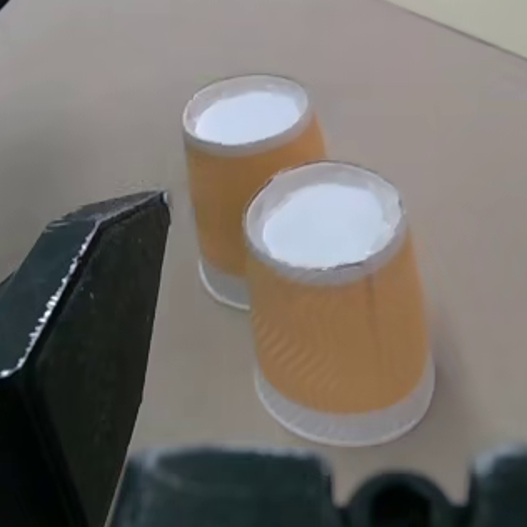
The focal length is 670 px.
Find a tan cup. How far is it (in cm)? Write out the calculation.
Position in the image: (346, 376)
Endpoints: (325, 162), (350, 444)
Apparent size = √((350 − 325)² + (444 − 162)²) = 283 px
Real size ≈ 10.3 cm
Depth = focal length × real size ÷ apparent size = 670 × 10.3 ÷ 283 = 24.4 cm
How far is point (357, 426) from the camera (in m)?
0.24
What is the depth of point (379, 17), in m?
0.51
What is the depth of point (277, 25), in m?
0.51
